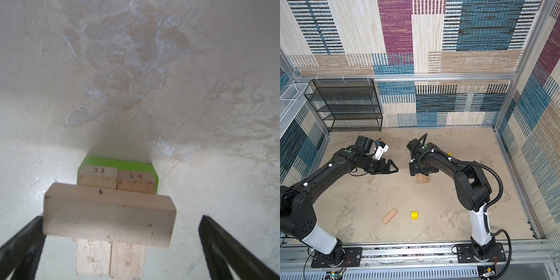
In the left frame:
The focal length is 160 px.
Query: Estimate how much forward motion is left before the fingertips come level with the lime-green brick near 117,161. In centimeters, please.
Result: ~5.2 cm
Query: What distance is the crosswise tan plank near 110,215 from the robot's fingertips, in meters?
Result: ~0.012 m
